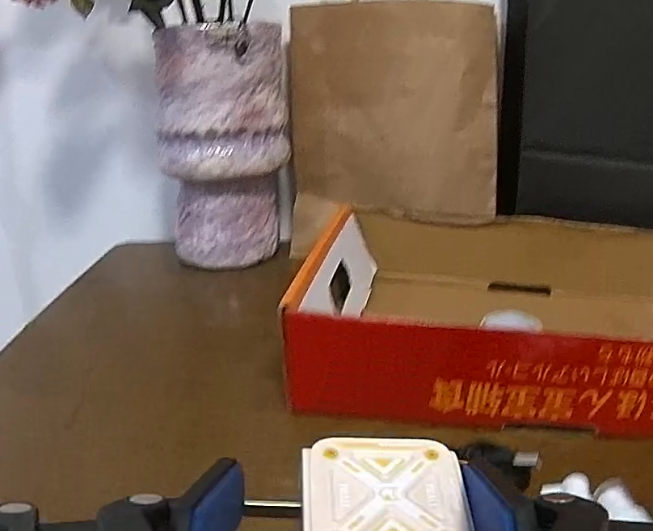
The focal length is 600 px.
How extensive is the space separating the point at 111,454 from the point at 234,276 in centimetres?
27.5

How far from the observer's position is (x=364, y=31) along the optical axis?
56.3 centimetres

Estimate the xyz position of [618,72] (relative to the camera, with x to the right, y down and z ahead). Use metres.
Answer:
(0.266, -0.184, 0.491)

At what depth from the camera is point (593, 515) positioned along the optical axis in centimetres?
9.1

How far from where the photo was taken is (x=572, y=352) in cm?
31.2

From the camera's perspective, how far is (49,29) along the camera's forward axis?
63.7 cm

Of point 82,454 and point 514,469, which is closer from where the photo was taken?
point 514,469

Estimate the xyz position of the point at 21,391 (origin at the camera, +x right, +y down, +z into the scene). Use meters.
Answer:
(-0.220, 0.086, 0.387)

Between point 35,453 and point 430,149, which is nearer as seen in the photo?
point 35,453

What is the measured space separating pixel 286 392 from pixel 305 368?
1.00 inches

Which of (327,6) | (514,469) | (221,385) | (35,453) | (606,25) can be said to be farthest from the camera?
(327,6)

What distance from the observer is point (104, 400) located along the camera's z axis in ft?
1.24

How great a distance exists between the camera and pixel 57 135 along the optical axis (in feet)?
2.24

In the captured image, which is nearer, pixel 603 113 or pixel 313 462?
pixel 313 462

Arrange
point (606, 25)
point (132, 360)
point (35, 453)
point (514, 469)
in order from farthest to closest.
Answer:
point (606, 25)
point (132, 360)
point (35, 453)
point (514, 469)

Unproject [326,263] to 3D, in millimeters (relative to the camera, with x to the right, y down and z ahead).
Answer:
(0, -2, 438)

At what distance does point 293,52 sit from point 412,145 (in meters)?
0.16

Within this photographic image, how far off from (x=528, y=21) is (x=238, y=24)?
0.841 ft

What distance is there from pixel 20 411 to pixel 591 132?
52.6 cm

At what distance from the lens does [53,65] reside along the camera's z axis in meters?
0.65

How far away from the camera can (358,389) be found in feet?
1.14

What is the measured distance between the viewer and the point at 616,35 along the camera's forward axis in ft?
1.58

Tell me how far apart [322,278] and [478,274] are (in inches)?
7.50
